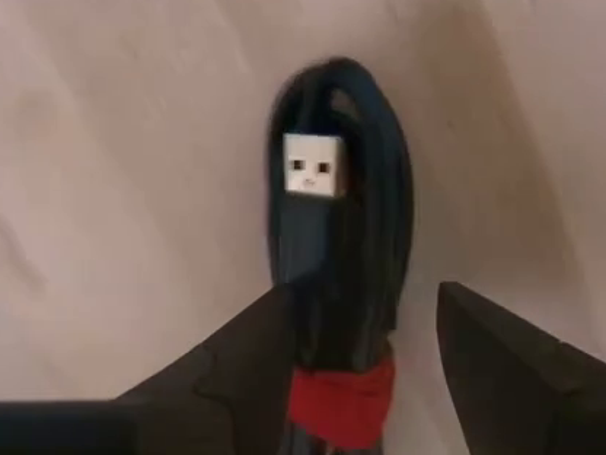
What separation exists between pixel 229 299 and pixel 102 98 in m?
0.063

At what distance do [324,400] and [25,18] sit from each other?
0.120 meters

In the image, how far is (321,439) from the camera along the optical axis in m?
0.108

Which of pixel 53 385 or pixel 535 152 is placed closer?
pixel 535 152

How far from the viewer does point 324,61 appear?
0.345 ft

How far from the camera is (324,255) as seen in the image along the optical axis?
3.86 inches

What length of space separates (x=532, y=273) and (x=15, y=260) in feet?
0.491

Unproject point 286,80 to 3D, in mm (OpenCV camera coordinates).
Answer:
(-4, -34, 110)

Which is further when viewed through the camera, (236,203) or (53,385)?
(53,385)

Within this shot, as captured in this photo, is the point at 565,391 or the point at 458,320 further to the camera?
the point at 458,320

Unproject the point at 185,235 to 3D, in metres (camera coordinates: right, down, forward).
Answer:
(-0.032, 0.002, 0.131)

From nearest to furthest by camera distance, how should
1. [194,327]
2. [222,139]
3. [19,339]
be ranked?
[222,139], [194,327], [19,339]

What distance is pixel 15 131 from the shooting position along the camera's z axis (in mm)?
135

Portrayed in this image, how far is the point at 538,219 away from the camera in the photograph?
10.5cm

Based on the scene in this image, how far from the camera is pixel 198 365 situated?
0.067 m

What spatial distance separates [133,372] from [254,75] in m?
0.101

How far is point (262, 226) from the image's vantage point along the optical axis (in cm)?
12.4

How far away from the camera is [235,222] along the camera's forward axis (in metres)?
0.125

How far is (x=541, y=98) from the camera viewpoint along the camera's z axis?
0.096 meters

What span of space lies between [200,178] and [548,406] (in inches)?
3.69

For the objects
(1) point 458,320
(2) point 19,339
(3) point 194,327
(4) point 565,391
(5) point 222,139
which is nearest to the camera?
(4) point 565,391

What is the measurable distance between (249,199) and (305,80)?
0.035 metres

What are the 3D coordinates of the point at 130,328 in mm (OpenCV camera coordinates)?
(-53, 31, 148)
